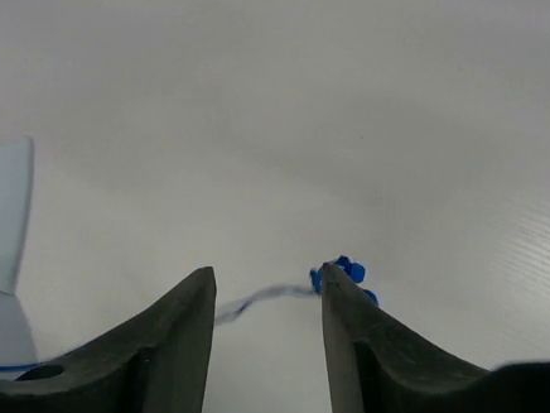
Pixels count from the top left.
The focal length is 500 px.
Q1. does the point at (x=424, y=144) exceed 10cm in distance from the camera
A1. yes

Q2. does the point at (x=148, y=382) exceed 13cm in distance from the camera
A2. no

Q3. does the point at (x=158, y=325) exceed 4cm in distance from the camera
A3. yes

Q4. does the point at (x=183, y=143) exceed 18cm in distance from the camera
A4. yes

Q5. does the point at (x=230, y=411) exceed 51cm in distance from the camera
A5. no

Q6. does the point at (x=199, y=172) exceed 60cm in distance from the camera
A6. no

